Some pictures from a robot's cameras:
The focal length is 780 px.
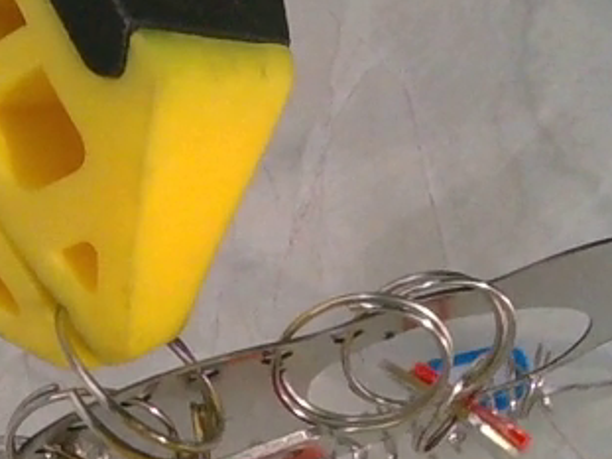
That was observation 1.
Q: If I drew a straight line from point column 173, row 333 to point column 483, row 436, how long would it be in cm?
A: 20.8
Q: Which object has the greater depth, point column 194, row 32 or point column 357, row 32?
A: point column 357, row 32
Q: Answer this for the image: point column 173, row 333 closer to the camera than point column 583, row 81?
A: yes
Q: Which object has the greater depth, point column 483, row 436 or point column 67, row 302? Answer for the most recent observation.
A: point column 483, row 436
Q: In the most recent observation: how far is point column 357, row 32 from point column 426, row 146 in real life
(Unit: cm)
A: 6.5
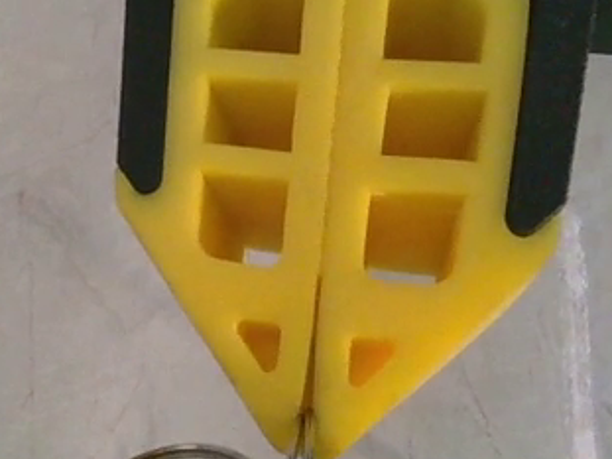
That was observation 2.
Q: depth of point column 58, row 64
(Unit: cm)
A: 38.7
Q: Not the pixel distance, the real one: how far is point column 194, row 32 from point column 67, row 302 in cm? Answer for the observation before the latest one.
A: 3.1
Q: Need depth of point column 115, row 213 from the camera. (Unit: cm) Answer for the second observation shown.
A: 35.5
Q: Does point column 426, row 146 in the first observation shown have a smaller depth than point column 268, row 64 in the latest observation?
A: no
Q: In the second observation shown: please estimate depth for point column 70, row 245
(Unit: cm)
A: 34.9
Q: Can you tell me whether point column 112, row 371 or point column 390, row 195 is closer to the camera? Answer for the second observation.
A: point column 390, row 195
